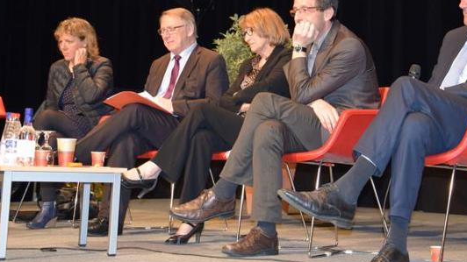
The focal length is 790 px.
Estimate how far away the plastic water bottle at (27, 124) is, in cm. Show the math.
Opposite edges: (28, 107), (26, 140)
Actual size ≈ 13.5 cm
Apparent size = √((28 − 26)² + (140 − 107)²) = 33 px
Distance = focal length × actual size ÷ apparent size = 790 × 13.5 ÷ 33 = 323.2 cm
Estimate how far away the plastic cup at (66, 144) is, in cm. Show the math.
Opposite edges: (57, 144), (76, 144)
Actual size ≈ 8.5 cm
Apparent size = 76 − 57 = 19 px
Distance = focal length × actual size ÷ apparent size = 790 × 8.5 ÷ 19 = 353.4 cm
